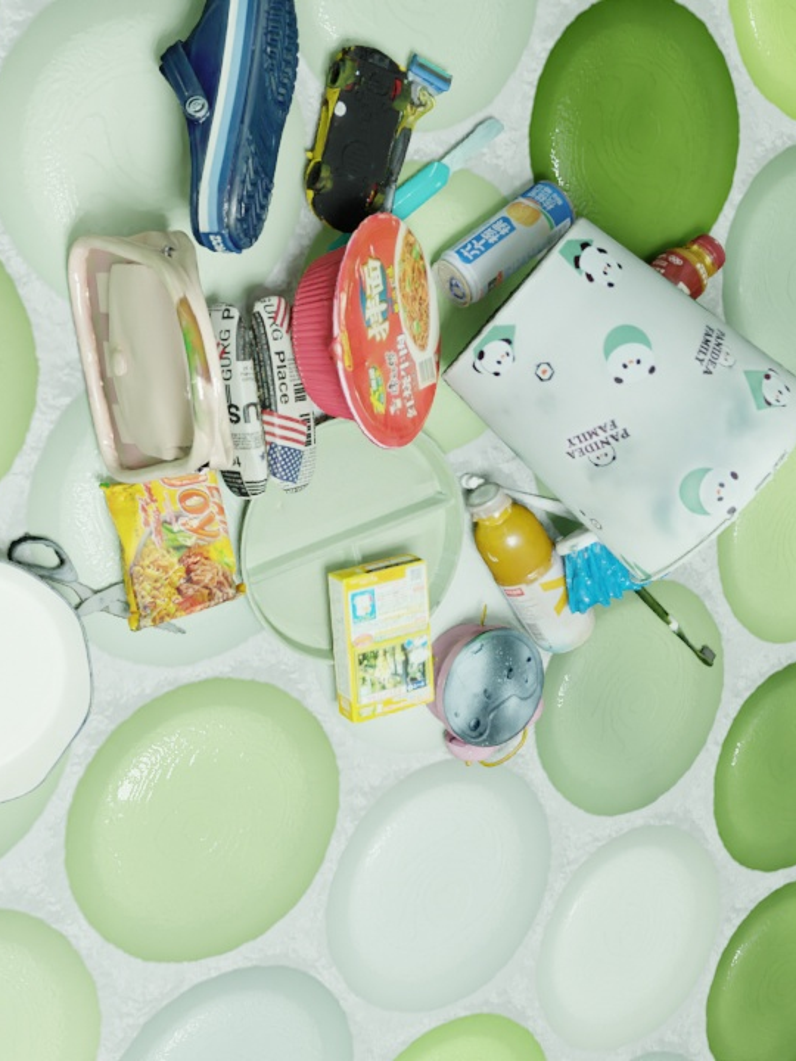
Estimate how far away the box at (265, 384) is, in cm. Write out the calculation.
Edges: (271, 295), (283, 490)
True size across the line of sight ≈ 16.1 cm
Apparent size = √((283 − 271)² + (490 − 295)²) = 195 px
Focal length ≈ 1350 px
Distance = focal length × true size / apparent size = 1350 × 16.1 / 195 = 111.5 cm
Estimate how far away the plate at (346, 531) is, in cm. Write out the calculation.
Edges: (330, 421), (330, 658)
True size across the line of sight ≈ 21.3 cm
Apparent size = 658 − 421 = 237 px
Distance = focal length × true size / apparent size = 1350 × 21.3 / 237 = 121.3 cm
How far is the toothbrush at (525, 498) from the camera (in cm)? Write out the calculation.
Edges: (468, 509), (572, 510)
True size across the line of sight ≈ 10.1 cm
Apparent size = √((572 − 468)² + (510 − 509)²) = 104 px
Distance = focal length × true size / apparent size = 1350 × 10.1 / 104 = 131.1 cm
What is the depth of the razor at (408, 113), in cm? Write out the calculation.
Edges: (436, 64), (400, 220)
True size across the line of sight ≈ 13.7 cm
Apparent size = √((436 − 400)² + (220 − 64)²) = 160 px
Distance = focal length × true size / apparent size = 1350 × 13.7 / 160 = 115.6 cm
